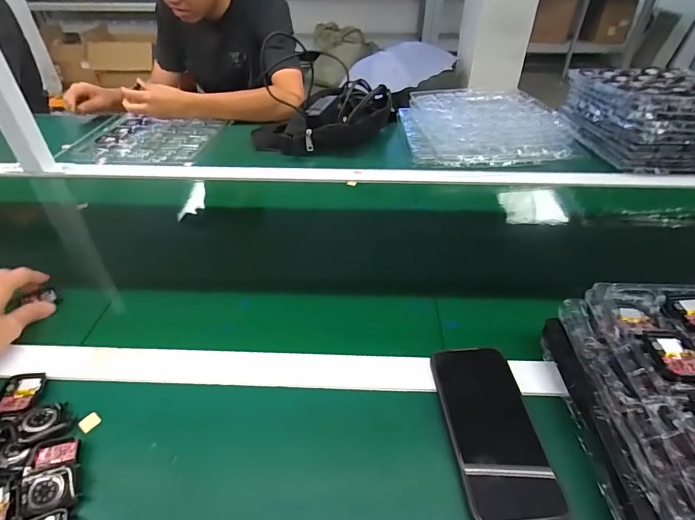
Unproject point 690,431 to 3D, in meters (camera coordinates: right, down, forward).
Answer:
(0.239, 0.120, 0.281)

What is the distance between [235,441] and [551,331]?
1.192 ft

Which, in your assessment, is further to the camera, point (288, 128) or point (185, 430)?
point (288, 128)

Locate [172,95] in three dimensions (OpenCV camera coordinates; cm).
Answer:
(-39.7, -37.3, 91.2)

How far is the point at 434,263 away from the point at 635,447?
0.824 meters

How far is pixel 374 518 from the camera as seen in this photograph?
42.2 centimetres

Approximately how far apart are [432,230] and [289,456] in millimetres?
760

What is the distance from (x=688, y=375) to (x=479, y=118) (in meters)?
0.686

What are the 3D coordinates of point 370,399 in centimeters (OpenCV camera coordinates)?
(2.6, 15.8, 45.6)

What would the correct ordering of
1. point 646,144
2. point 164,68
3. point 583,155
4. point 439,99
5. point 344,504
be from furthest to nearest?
point 164,68, point 439,99, point 583,155, point 646,144, point 344,504

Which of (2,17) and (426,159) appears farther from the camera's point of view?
(2,17)

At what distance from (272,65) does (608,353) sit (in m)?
0.970

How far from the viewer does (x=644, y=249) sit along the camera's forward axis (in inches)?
32.04

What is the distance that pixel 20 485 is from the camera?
1.051 feet

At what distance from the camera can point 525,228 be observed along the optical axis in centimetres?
99.3

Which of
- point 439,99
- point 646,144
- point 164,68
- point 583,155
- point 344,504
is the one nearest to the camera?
point 344,504

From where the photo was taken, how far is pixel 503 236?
1.032m

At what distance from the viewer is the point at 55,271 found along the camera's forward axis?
1.311m

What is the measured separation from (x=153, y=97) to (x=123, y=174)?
225 millimetres

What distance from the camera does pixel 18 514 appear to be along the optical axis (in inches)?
12.24

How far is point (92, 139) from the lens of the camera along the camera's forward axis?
891 millimetres

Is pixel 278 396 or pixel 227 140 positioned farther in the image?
pixel 227 140

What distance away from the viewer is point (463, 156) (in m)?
0.789
